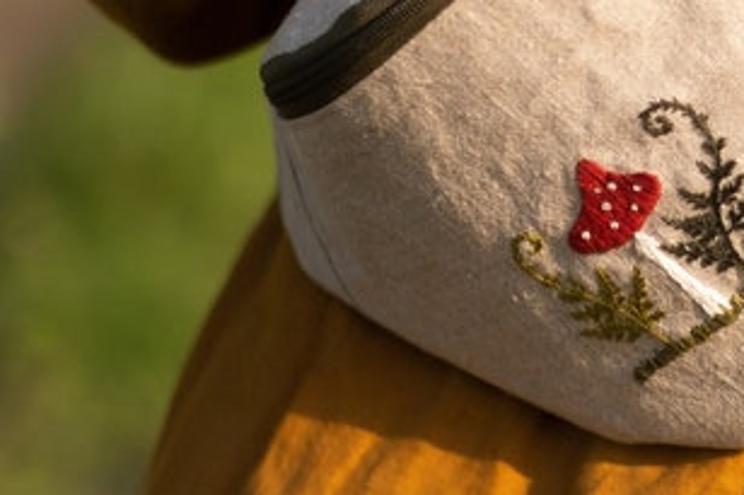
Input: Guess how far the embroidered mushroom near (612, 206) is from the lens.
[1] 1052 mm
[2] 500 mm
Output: [1]
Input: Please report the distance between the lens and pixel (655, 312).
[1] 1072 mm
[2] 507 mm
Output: [1]
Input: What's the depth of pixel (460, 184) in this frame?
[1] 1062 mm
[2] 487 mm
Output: [1]
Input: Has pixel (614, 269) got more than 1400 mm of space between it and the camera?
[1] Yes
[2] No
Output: [2]
